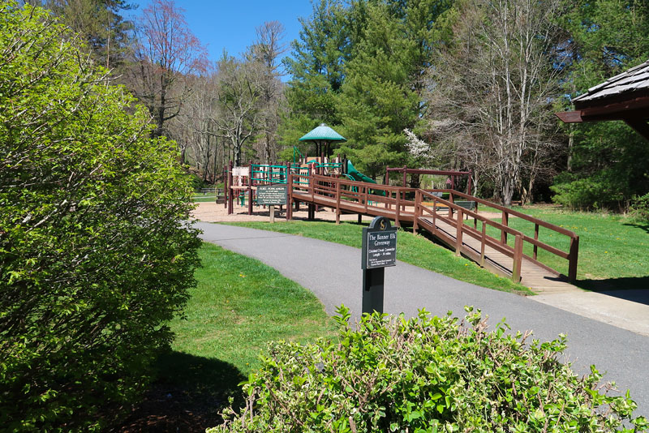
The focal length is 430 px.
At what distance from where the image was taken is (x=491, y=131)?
26.5 m

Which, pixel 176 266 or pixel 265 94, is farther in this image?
pixel 265 94

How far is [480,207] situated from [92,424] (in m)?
24.7

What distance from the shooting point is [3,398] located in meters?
2.54

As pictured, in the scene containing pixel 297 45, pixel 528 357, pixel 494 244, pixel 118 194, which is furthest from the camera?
pixel 297 45

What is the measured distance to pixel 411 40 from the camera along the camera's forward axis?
31469mm

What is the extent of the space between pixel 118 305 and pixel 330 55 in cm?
3847

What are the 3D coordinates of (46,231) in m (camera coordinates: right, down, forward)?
(-1.60, 0.09, 2.50)

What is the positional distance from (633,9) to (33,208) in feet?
88.0

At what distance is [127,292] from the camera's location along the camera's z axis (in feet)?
9.66

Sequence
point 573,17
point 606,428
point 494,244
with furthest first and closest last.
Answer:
point 573,17 > point 494,244 > point 606,428

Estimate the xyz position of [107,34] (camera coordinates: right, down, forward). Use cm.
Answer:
(-1447, -1215, 2894)

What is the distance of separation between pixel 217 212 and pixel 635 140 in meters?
20.3

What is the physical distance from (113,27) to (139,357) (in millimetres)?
37092

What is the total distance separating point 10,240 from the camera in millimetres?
2305

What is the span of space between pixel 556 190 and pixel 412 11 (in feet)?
56.2

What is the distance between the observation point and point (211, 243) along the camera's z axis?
37.1 ft

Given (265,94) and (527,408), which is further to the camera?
(265,94)

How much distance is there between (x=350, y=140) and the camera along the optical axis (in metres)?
30.1

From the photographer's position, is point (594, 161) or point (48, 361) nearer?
point (48, 361)

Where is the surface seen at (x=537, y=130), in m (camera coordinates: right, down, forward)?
(13.01, -5.28, 26.52)

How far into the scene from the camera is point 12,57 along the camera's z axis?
2455 mm

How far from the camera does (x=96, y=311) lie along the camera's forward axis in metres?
2.90
